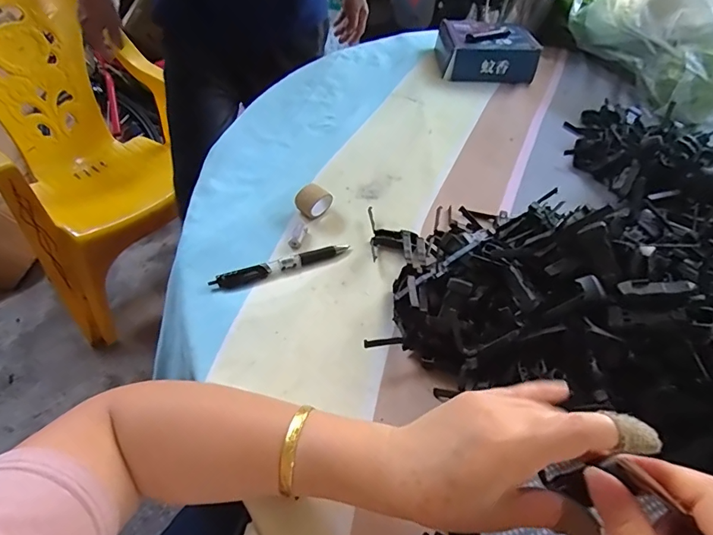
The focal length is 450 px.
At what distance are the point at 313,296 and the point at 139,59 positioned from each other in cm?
117.3

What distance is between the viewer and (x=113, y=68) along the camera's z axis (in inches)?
68.85

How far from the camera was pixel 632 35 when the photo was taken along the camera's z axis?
2.462ft

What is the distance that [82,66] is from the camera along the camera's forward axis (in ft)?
4.355

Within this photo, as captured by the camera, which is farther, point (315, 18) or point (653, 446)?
point (315, 18)

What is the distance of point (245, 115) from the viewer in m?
0.655

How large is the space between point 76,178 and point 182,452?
1314mm

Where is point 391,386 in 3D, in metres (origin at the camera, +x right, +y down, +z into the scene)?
(0.027, 0.098, 0.375)

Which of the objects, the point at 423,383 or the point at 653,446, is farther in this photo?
the point at 423,383

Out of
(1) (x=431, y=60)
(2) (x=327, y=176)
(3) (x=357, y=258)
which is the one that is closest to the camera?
(3) (x=357, y=258)

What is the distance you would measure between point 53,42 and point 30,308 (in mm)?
835

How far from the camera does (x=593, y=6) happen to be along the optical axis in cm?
80.5

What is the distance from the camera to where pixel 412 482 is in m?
0.245

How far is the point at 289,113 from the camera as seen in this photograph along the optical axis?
67.2 centimetres

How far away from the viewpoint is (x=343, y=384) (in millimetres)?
375

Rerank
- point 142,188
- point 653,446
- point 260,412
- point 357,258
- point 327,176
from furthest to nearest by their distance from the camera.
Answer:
point 142,188
point 327,176
point 357,258
point 260,412
point 653,446

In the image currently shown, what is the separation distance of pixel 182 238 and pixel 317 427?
284 millimetres

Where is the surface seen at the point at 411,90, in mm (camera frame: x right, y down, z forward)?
(86, -286, 739)

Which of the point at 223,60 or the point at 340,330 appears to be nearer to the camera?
the point at 340,330

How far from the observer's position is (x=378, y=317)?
42.3cm

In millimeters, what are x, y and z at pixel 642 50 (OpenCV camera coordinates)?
(442, -339, 748)

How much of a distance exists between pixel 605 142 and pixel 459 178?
0.204 metres

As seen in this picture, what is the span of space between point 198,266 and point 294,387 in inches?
6.41
